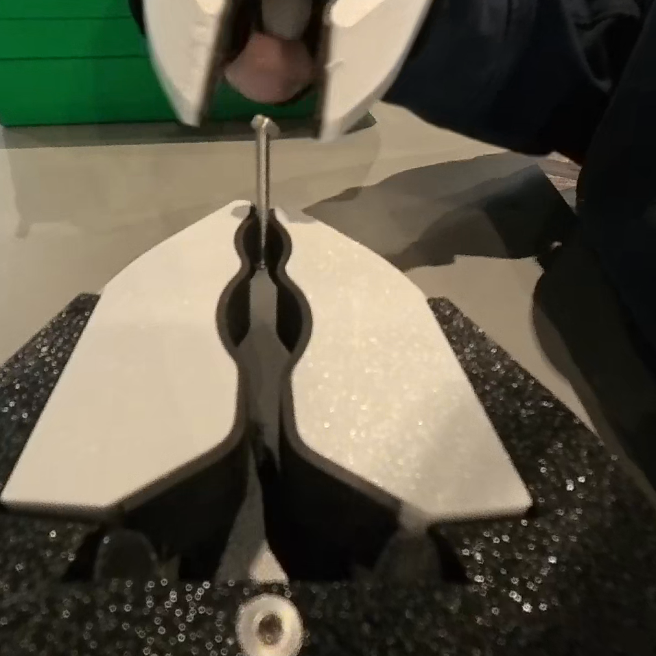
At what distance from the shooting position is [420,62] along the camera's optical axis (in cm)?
23.3

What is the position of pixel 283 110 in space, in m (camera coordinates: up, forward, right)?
(0.167, 0.391, -0.035)

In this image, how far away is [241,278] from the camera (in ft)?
0.32

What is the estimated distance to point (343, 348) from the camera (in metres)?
0.09

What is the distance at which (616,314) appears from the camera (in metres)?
0.28

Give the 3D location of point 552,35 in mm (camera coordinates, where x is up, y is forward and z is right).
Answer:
(125, 226, 92)

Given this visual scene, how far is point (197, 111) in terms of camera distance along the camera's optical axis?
0.11 metres

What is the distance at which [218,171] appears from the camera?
13.30 inches

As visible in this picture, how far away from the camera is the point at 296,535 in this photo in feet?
0.60

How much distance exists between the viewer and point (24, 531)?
2.43 inches

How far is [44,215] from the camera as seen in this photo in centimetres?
28.6

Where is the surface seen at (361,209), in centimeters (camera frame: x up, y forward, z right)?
(7.4, 32.3, 1.8)
